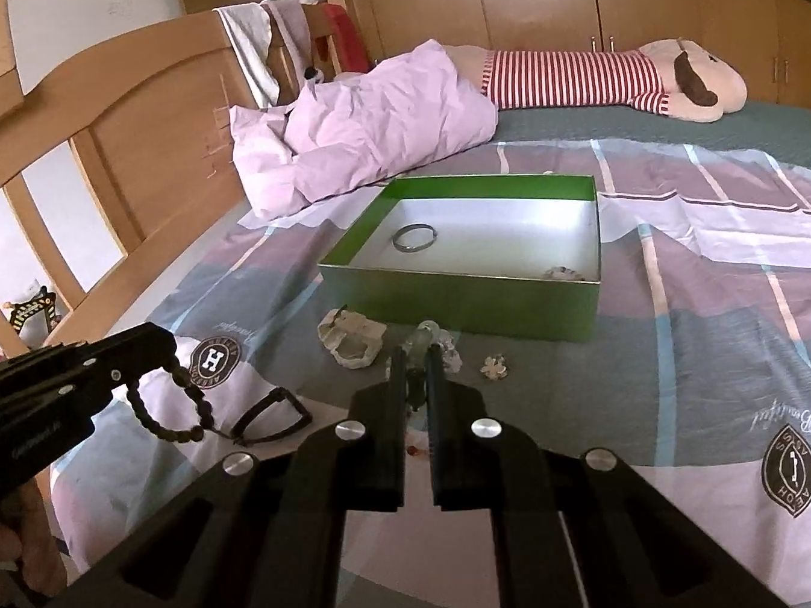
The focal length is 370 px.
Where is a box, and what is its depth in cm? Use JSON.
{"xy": [502, 231], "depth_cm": 47.7}
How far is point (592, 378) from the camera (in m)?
0.277
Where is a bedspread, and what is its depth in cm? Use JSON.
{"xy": [682, 355], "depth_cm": 25.9}
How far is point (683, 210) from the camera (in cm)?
41.6
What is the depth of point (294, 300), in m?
0.443
